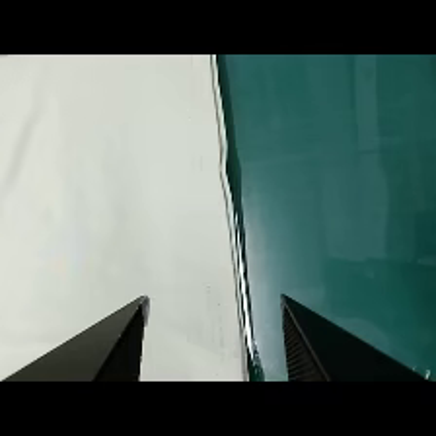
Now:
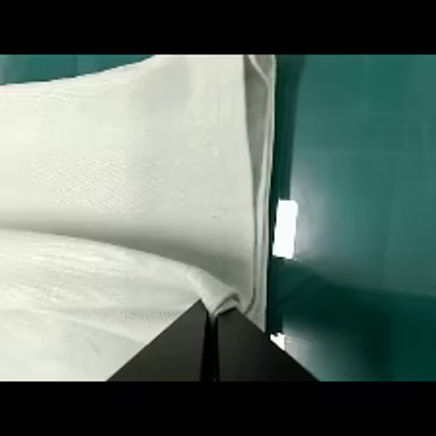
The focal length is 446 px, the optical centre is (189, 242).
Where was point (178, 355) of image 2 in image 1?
on the gripper
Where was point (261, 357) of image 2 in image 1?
on the gripper
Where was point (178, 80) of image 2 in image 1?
out of view
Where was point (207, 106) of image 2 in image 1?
out of view
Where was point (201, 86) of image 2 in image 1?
out of view
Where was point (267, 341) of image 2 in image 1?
on the gripper
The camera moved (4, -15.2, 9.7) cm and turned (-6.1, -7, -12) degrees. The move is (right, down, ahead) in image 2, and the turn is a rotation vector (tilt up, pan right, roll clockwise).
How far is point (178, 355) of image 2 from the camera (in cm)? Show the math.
Same point in image 1: it moves with the camera, so can't triangulate
Depth ≈ 11.6 cm
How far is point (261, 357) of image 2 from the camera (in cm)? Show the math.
Same point in image 1: it moves with the camera, so can't triangulate
Depth ≈ 11.9 cm
